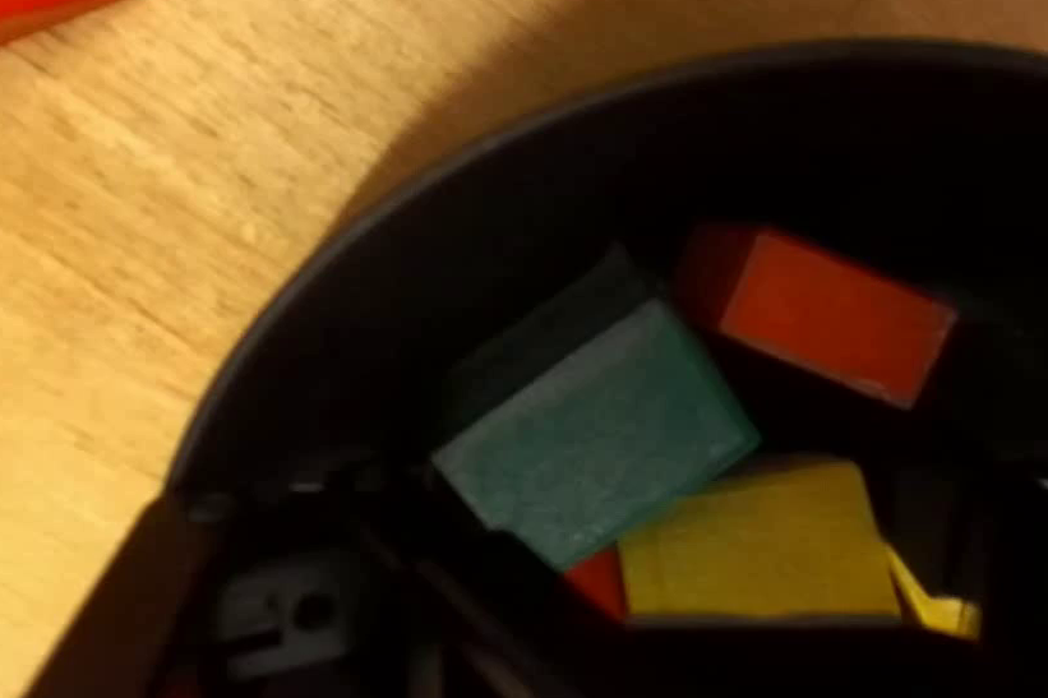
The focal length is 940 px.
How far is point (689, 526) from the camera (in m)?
0.146
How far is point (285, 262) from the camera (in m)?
0.168
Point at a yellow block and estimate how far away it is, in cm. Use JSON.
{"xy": [757, 545], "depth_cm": 14.5}
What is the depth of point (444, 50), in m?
0.157
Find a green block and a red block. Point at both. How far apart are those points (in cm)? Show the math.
Green block: at (604, 429), depth: about 13.3 cm
Red block: at (834, 315), depth: about 13.5 cm
Offset across the image: about 3.7 cm
Depth offset = 13.5 - 13.3 = 0.2 cm
Total distance = sqrt(offset across the image^2 + depth offset^2) = sqrt(3.7^2 + 0.2^2) = 3.7 cm
